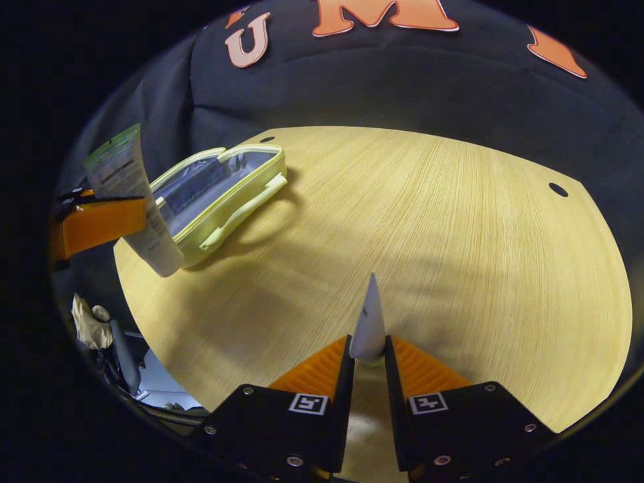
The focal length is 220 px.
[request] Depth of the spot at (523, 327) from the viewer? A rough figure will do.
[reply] Maybe 13 centimeters.
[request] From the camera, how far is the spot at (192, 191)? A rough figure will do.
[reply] I'd say 38 centimeters.
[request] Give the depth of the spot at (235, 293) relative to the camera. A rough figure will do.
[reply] The depth is 24 centimeters.
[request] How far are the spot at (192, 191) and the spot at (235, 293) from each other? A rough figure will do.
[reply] I get 29 centimeters.
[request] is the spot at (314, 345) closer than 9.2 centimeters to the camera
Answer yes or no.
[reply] no
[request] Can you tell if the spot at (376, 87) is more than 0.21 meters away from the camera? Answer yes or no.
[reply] yes
